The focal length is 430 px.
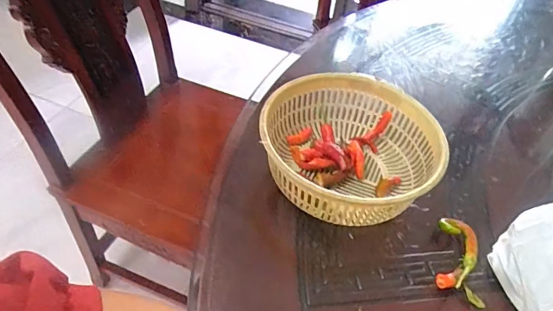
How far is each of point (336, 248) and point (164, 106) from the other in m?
0.761

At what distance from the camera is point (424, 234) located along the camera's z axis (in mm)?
468

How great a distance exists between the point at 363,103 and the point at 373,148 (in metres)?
0.058

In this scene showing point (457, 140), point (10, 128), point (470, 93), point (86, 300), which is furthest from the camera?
point (10, 128)

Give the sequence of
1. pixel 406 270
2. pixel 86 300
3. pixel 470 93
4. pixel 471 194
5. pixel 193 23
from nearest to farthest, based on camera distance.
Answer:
1. pixel 86 300
2. pixel 406 270
3. pixel 471 194
4. pixel 470 93
5. pixel 193 23

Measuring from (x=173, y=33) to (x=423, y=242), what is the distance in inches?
76.00

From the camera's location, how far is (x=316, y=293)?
40.8 cm

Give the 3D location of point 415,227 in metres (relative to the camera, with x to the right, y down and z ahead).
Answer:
(0.154, 0.079, 0.471)

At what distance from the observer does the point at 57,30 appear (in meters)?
0.778

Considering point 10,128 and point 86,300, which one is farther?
point 10,128

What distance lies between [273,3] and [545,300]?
2452 millimetres

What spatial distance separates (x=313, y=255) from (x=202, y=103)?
0.735 metres

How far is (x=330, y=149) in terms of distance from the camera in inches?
19.62

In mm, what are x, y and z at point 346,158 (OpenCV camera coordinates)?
(80, 4, 492)

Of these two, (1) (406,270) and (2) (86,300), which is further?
(1) (406,270)

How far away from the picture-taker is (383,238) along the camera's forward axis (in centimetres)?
45.3

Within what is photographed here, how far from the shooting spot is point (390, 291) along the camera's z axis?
41.3cm

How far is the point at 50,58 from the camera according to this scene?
30.89 inches

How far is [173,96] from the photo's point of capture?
1.093m

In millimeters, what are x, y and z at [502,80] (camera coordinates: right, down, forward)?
(364, -121, 688)

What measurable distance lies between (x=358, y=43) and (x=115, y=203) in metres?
0.574

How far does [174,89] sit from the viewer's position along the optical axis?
1110 millimetres

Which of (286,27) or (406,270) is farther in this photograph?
(286,27)
